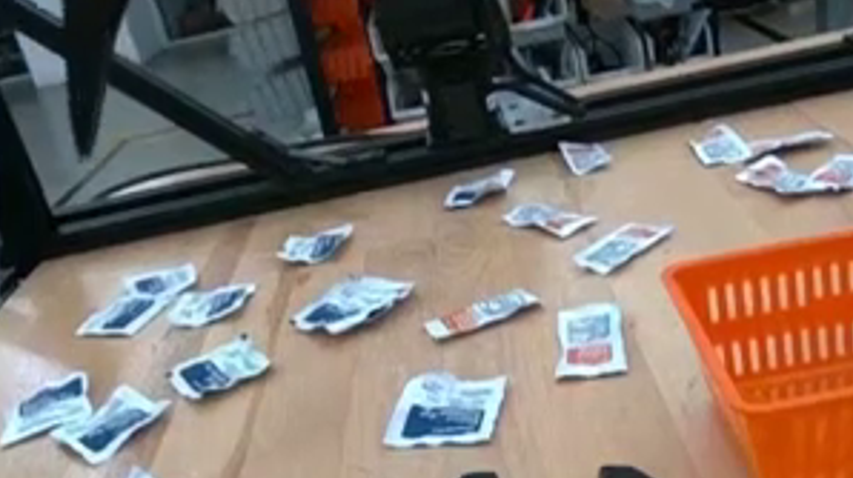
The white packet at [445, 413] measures 4.7 cm across.
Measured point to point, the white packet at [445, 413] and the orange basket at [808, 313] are 15.8 cm apart.
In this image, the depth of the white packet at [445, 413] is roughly 41.5 cm.
